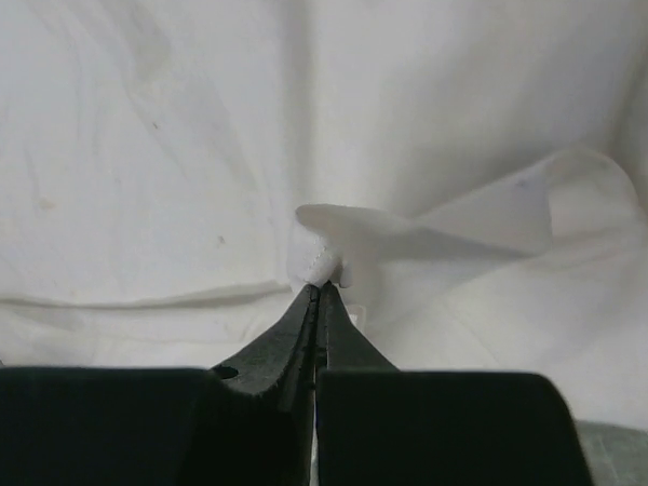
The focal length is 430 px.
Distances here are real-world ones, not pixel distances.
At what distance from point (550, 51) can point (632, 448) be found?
0.683ft

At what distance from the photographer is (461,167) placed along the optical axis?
0.183 m

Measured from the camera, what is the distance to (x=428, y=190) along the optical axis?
0.194m

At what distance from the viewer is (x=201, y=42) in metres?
0.205

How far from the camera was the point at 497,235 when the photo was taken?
16.7 cm

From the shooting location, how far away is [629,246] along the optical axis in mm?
163

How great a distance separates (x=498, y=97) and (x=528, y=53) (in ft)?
0.060

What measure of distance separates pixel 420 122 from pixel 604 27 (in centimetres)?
7.1

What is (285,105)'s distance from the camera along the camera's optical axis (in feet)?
0.667

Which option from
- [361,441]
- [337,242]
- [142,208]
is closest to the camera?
[361,441]

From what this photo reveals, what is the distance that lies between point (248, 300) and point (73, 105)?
0.163 m

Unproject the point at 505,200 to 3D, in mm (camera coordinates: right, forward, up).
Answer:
(71, 164, 17)

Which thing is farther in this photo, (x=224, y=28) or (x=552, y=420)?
(x=224, y=28)

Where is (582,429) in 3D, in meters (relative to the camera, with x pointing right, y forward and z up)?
(0.141, 0.226, -0.102)

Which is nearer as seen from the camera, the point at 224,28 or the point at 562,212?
the point at 562,212

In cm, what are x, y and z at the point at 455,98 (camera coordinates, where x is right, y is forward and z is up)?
(5.3, 17.0, 5.9)

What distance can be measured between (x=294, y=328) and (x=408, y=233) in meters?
0.084

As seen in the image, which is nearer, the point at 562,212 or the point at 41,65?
the point at 562,212

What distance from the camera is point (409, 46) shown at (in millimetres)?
167

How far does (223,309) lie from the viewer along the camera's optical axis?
0.992ft

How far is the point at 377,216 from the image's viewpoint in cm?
17.1

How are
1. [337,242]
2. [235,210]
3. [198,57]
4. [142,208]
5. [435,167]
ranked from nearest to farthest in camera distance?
[337,242] < [435,167] < [198,57] < [235,210] < [142,208]

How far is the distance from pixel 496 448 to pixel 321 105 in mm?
184
